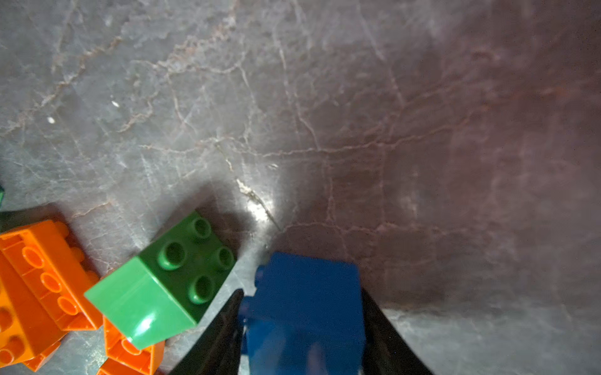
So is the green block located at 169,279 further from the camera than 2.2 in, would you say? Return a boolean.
True

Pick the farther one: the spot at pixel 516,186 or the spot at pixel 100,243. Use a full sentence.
Comparing how far the spot at pixel 516,186 and the spot at pixel 100,243 are from the camera, the farther is the spot at pixel 100,243.

